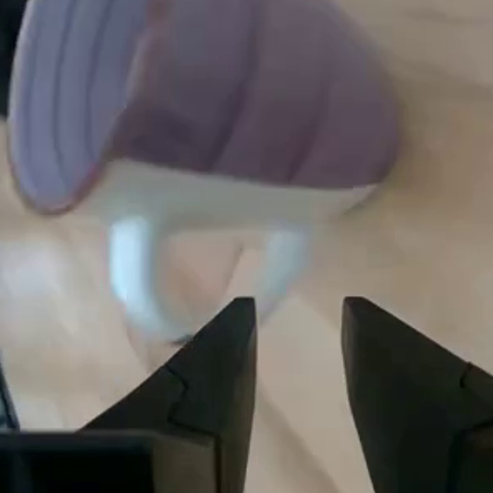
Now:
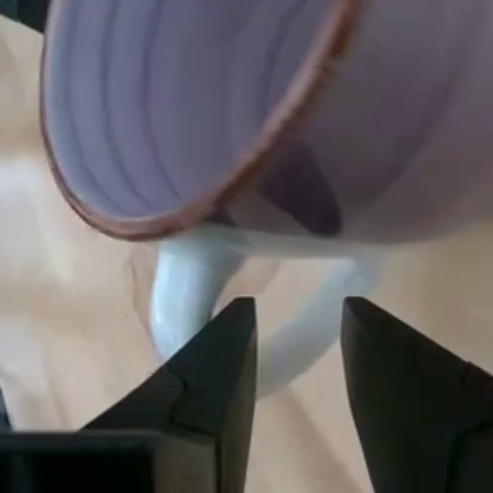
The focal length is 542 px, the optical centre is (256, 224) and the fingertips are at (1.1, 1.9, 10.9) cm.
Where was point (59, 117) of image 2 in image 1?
[19, 137]
